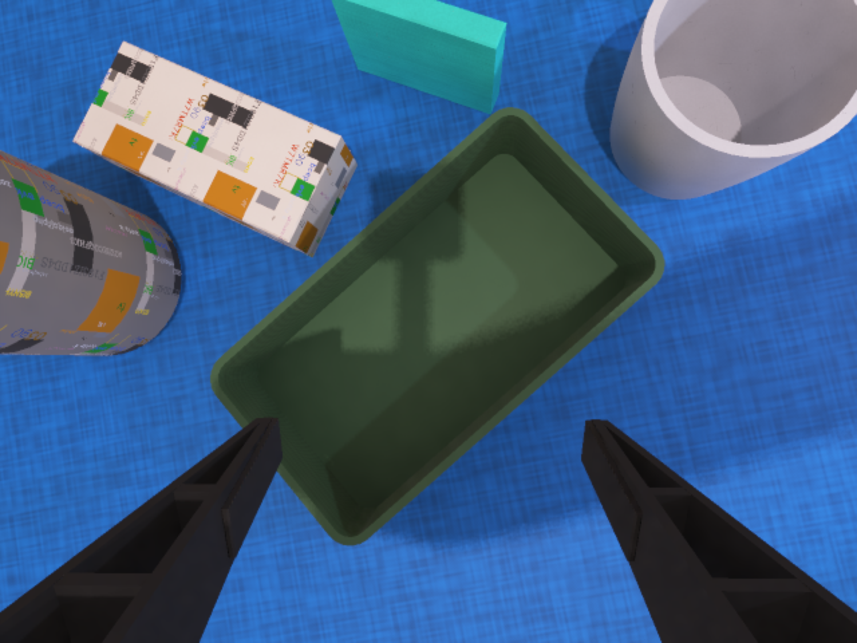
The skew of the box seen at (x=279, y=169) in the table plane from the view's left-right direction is 25°.
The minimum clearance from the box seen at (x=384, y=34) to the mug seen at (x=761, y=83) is 4.9 centimetres.
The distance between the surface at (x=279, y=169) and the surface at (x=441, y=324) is 9.9 centimetres.
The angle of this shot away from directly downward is 6°.
